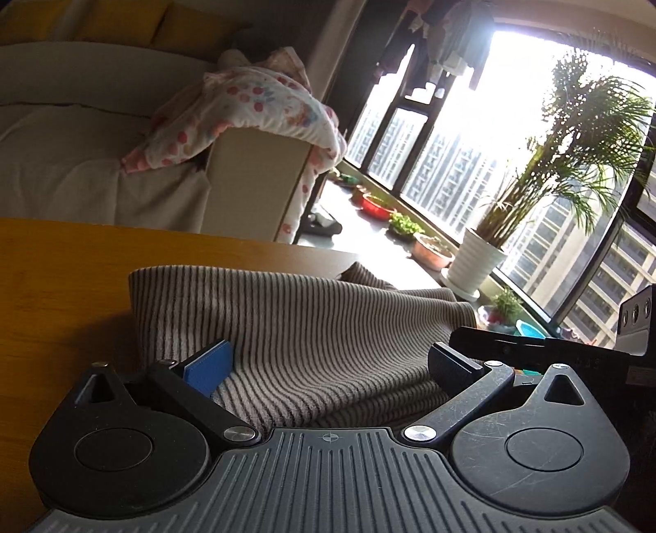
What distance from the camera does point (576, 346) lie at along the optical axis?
134mm

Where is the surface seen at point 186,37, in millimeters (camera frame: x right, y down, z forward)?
(-601, -983, 903)

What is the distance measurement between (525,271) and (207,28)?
2.383 meters

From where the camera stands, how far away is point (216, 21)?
0.918m

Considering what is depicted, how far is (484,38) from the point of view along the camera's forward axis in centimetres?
149.4

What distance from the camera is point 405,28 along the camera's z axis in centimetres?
185.5

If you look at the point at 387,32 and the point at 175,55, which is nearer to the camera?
the point at 175,55

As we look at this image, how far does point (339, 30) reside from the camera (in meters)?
0.811

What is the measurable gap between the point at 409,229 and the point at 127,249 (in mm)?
2391

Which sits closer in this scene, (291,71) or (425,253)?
(291,71)

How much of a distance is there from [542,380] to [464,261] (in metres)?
1.925

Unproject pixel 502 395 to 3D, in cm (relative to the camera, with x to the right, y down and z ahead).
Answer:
(5.4, 3.9, 8.0)

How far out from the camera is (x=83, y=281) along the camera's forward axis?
0.162m

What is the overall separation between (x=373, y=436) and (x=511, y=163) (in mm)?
2224

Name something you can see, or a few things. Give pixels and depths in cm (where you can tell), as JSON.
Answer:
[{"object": "striped garment", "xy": [295, 323]}, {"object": "potted palm", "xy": [480, 262], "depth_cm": 175.3}]

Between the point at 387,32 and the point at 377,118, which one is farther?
the point at 377,118

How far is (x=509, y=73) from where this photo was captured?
176.9cm

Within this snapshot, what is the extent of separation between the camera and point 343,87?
1086 mm
